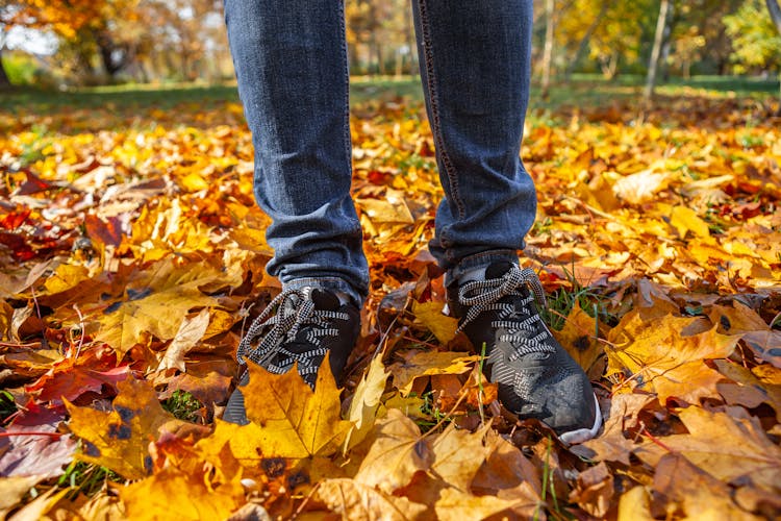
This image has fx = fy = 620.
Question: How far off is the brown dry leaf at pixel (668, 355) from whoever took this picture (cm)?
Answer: I'd say 61.6 cm.

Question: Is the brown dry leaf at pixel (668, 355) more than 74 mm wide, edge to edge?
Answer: yep

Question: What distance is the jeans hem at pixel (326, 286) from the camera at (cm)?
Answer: Roughly 68.9 cm.

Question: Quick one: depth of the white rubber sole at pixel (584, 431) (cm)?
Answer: 56.1 cm.

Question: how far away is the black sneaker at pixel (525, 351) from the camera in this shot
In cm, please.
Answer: About 63.8 cm.

